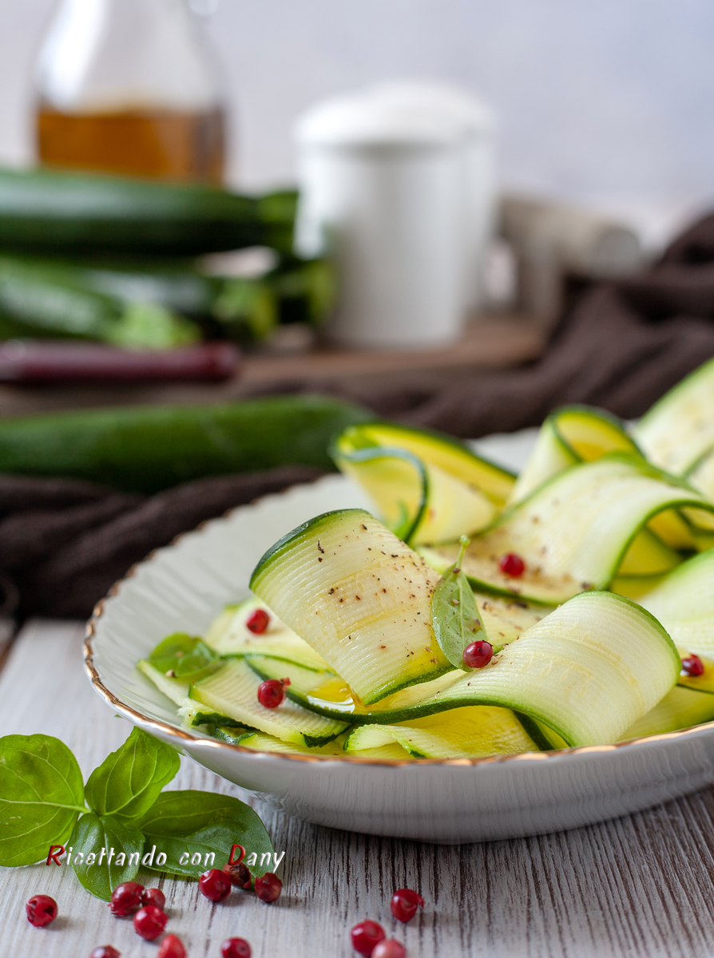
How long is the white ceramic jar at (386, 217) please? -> Maybe 0.099 m.
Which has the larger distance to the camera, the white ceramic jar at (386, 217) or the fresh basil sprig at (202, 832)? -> The white ceramic jar sits farther back.
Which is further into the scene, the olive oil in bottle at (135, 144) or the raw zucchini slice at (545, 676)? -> The olive oil in bottle is farther.
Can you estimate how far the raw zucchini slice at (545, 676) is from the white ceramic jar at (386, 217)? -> Somewhere around 0.337 m.
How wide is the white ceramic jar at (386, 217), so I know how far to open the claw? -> Somewhere near 0.065 m.
